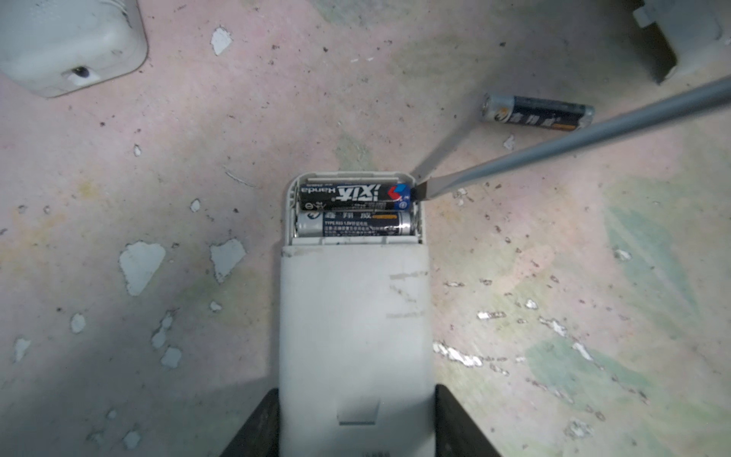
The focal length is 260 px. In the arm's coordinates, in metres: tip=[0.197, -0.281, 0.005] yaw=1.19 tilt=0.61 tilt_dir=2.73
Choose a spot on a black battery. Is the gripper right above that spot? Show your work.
Black battery: pixel (321, 197)
Spot straight below the gripper: (353, 398)
Gap right in the image ≈ -0.012 m
Gap up in the image ≈ 0.068 m
Image right, in the arm's axes = (cos(yaw), sin(yaw)) = (cos(1.19), sin(1.19)) = (0.372, 0.928)
Image up, in the arm's axes = (-sin(yaw), cos(yaw)) = (-0.928, 0.372)
Move = gap right × image right + gap up × image up = -0.012 × (0.372, 0.928) + 0.068 × (-0.928, 0.372) = (-0.068, 0.014) m
New position = tip + move = (0.197, -0.281) + (-0.068, 0.014) = (0.129, -0.267) m
Length of the move = √((-0.068)² + 0.014²) = 0.069 m
Lined up (within 0.02 m)? 0.069 ≥ 0.02, so no
